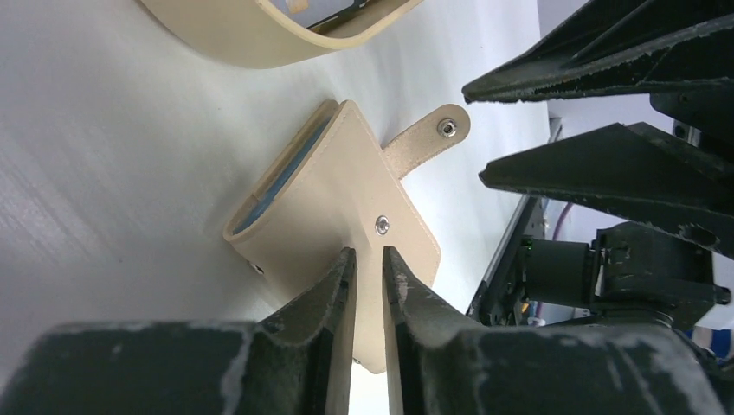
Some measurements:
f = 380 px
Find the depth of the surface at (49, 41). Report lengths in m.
Depth: 0.085 metres.
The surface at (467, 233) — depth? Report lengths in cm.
It's about 28.8 centimetres away.
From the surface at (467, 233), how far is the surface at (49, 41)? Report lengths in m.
Just about 0.257 metres.
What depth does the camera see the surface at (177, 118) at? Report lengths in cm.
About 10.8 centimetres from the camera.
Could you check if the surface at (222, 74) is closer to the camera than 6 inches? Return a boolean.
true
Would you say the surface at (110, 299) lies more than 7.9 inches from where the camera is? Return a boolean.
false
